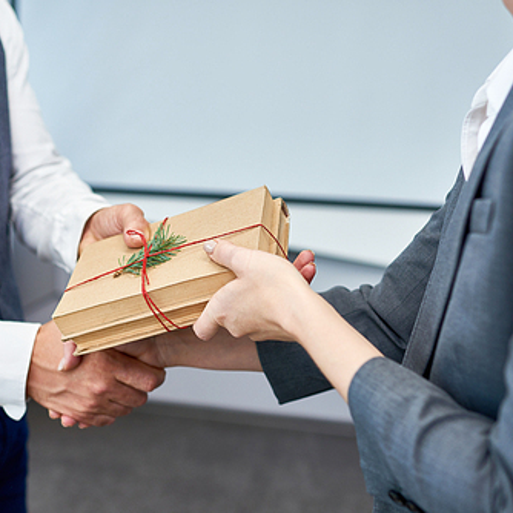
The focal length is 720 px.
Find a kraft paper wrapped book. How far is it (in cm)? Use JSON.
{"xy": [171, 280], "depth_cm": 55.3}
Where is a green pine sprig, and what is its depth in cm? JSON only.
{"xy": [152, 248], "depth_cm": 60.3}
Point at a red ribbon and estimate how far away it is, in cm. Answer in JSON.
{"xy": [165, 251], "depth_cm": 60.0}
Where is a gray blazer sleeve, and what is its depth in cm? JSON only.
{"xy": [364, 312], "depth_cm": 64.4}
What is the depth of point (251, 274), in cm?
51.6
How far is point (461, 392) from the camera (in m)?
0.457
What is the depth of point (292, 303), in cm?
48.5
